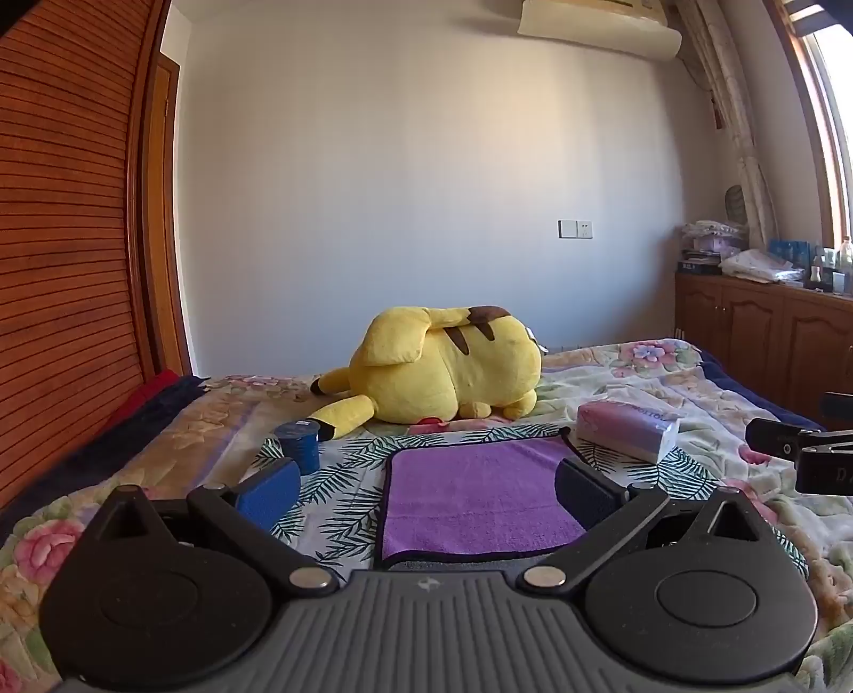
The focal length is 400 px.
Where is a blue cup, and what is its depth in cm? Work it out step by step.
Location: (302, 445)
Edges: (295, 421), (305, 476)
Size in pixels = √((305 - 295)² + (476 - 421)²) = 56 px
Physical size ≈ 8.0 cm
Distance from the camera = focal length × physical size / size in pixels = 400 × 8.0 / 56 = 57.1 cm
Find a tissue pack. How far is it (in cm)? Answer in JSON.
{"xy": [629, 429], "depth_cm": 51.8}
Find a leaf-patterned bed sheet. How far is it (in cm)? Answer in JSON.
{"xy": [341, 496], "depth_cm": 48.1}
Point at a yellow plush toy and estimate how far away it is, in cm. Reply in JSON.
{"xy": [443, 368], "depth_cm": 73.5}
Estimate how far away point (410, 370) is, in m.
0.711
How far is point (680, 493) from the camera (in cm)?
41.4
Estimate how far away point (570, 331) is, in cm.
176.1
